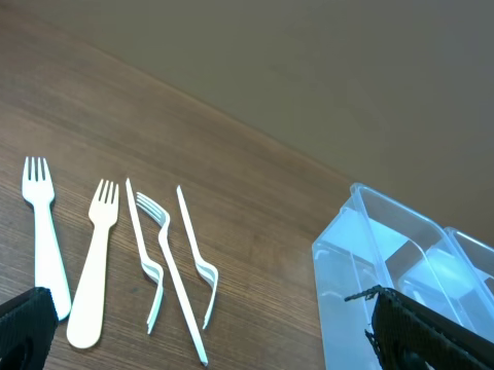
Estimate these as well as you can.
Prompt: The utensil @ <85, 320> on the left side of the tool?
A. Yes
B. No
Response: A.

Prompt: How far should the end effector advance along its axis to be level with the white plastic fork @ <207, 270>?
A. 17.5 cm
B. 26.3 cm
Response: A.

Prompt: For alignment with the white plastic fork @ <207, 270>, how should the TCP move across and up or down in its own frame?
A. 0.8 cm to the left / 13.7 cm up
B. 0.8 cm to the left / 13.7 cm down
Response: B.

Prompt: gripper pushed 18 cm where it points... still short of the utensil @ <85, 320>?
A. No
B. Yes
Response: A.

